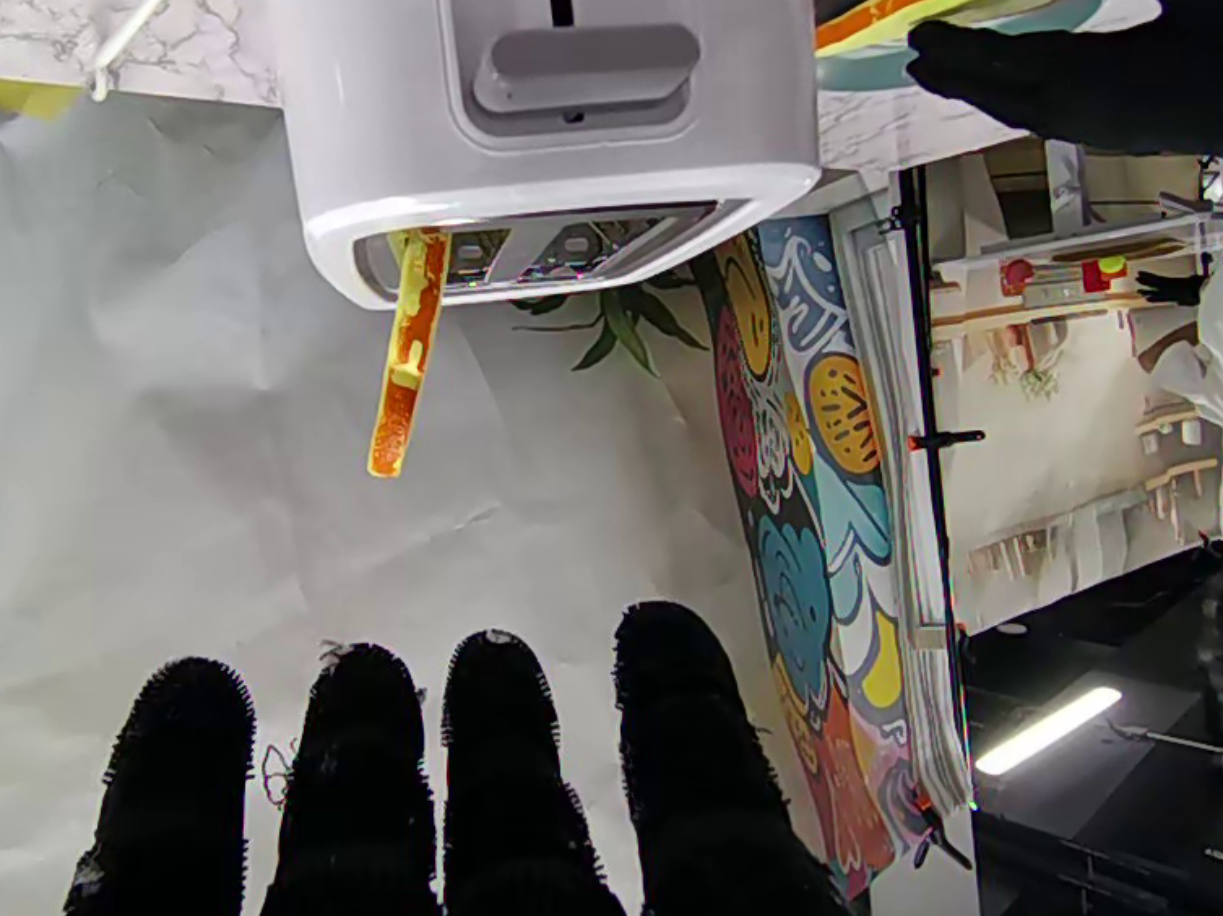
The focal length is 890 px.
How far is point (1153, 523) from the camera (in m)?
3.308
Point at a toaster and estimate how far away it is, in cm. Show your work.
Pixel: (541, 20)
Opposite edges: (279, 71), (812, 33)
Size in pixels = √((812 − 279)² + (71 − 33)²) = 534 px
Physical size ≈ 12.3 cm
Depth = focal length × physical size / size in pixels = 890 × 12.3 / 534 = 20.5 cm
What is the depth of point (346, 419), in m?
0.934
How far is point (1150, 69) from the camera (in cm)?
40.0
